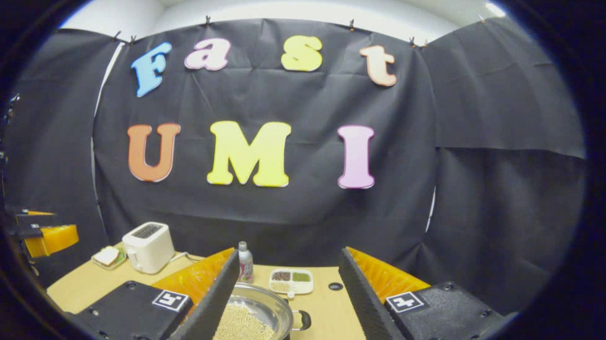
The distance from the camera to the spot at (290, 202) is 33 in.
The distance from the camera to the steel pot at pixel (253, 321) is 14 in.
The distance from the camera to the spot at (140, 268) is 18 in.
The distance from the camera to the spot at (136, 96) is 29 in.
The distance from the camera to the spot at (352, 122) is 34 in.
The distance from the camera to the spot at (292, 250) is 34 in.
